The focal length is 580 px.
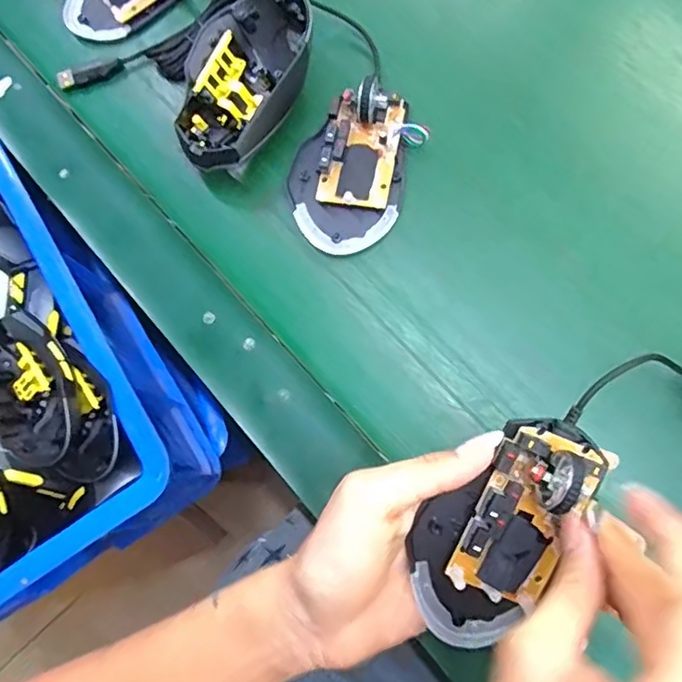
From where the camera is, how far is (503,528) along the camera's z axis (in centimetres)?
25.8

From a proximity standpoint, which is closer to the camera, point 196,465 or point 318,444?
point 318,444

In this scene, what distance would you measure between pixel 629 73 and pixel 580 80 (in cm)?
2.9

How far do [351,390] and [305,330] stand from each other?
0.152ft

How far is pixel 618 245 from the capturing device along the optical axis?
0.333 metres

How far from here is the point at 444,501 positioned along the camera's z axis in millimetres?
267

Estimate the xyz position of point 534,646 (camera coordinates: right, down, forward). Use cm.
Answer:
(7.1, 11.2, 21.2)

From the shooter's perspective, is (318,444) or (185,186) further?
(185,186)

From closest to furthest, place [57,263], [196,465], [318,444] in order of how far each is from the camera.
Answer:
[318,444] < [57,263] < [196,465]

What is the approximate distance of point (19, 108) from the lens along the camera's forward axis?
41.7 centimetres

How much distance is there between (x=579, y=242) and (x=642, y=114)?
91 millimetres

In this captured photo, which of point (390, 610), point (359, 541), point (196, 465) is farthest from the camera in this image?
point (196, 465)

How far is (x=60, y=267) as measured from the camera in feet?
1.513

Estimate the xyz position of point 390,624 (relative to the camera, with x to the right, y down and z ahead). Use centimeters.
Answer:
(2.3, 13.3, 27.1)

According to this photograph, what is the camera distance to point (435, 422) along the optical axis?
326 millimetres

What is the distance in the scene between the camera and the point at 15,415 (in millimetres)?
429

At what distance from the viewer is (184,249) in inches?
14.95

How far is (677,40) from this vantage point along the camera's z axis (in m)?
0.355

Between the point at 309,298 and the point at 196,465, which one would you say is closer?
the point at 309,298

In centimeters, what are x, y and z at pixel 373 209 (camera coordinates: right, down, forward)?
(2.0, -8.1, 35.5)

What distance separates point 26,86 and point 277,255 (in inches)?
9.28

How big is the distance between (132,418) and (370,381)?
0.191m

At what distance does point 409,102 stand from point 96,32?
0.239 meters
